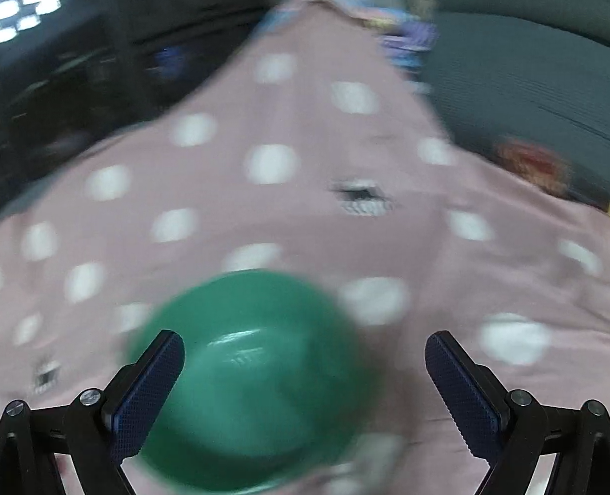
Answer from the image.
Question: Less than 700 mm from the camera: is that where the point at (84,82) is?
Answer: no

Question: The point at (418,203) vs the point at (421,283): is the first one farther from the camera?
Answer: yes

Question: Depth reading at the point at (469,162)? Answer in mm.
Answer: 472

Question: how far away is the point at (380,245) from the camera in this shot
Answer in mm.
Answer: 400

Question: What depth does the camera see the point at (339,483) at? Answer in mm.
Answer: 187

Question: Checking: how far is the point at (322,470) from my camera right now? Answer in mm.
Answer: 199

